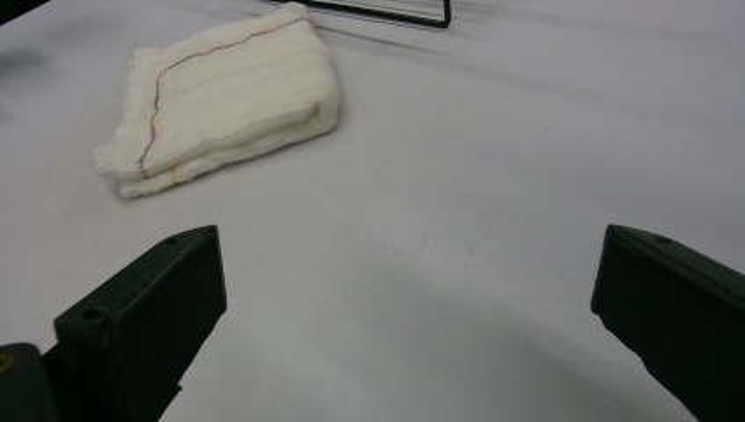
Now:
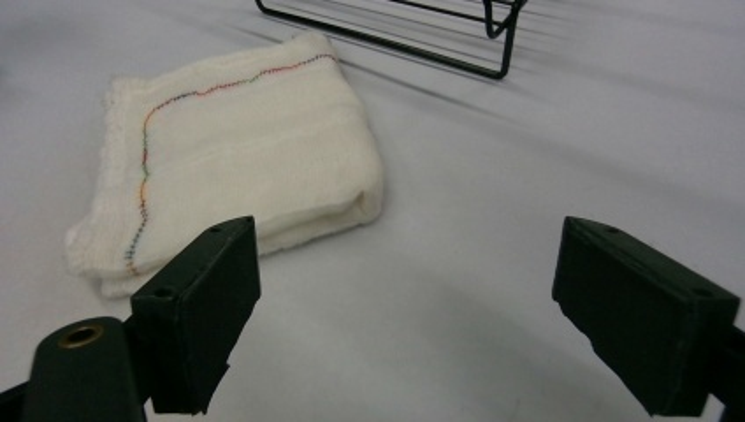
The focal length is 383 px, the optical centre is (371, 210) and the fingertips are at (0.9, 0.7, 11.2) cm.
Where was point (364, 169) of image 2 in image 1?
[320, 86]
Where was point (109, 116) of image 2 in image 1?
[130, 76]
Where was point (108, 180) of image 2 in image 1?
[127, 117]
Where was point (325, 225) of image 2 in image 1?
[292, 134]
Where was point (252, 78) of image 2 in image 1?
[243, 40]
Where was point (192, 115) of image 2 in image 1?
[194, 68]
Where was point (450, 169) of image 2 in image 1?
[396, 92]
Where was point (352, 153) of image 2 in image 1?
[313, 78]
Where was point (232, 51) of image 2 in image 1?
[229, 23]
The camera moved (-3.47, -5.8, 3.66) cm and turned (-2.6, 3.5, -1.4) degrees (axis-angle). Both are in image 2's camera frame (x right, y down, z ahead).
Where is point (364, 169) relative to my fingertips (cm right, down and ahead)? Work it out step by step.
Same point in image 1: (320, 86)
Lens distortion: small
Corrected for the turn = (320, 86) rotated by (2.6, -3.5, 1.4) degrees = (298, 64)
Disparity in y = 64 - 169 = -105 px
Pixels from centre = 64 - 210 = -146 px
Depth = (focal length × move down - pixels from centre × move ahead) / disparity = (383 × (-5.8) - (-146) × 3.66) / (-105) = (-2221.4 - (-534.36)) / (-105) = -1687.04 / (-105) = 16.1 cm
Right of the camera = (x - centre x) × depth / focal length = (364 - 371) × 16.1 / 383 = -0.3 cm
Down from the camera = (y - centre y) × depth / focal length = (169 - 210) × 16.1 / 383 = -1.7 cm
Offset = (right, down, depth) - fingertips = (-0.3, -1.7, 16.1) - (0.9, 0.7, 11.2) = (-1.2, -2.4, 4.9) cm
Between the fingers? no
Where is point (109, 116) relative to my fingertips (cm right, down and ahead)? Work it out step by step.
Same point in image 1: (130, 76)
Lens distortion: small
Corrected for the turn = (130, 76) rotated by (2.6, -3.5, 1.4) degrees = (95, 43)
Disparity in y = 43 - 116 = -73 px
Pixels from centre = 43 - 210 = -167 px
Depth = (focal length × move down - pixels from centre × move ahead) / disparity = (383 × (-5.8) - (-167) × 3.66) / (-73) = (-2221.4 - (-611.22)) / (-73) = -1610.18 / (-73) = 22.1 cm
Right of the camera ≈ -15.3 cm
Down from the camera ≈ -5.5 cm
Offset = (right, down, depth) - fingertips = (-15.3, -5.5, 22.1) - (0.9, 0.7, 11.2) = (-16.2, -6.2, 10.9) cm
Between the fingers? no
